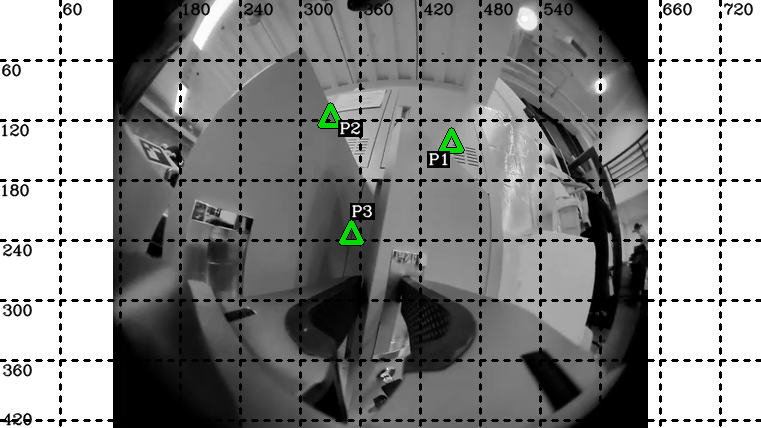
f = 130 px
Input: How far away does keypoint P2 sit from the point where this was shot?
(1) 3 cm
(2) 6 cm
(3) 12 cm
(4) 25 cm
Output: 3
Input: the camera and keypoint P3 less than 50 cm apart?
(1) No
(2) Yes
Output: 2
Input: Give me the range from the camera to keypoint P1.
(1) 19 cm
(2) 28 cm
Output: 2
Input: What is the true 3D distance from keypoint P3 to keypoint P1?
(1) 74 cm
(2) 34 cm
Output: 2
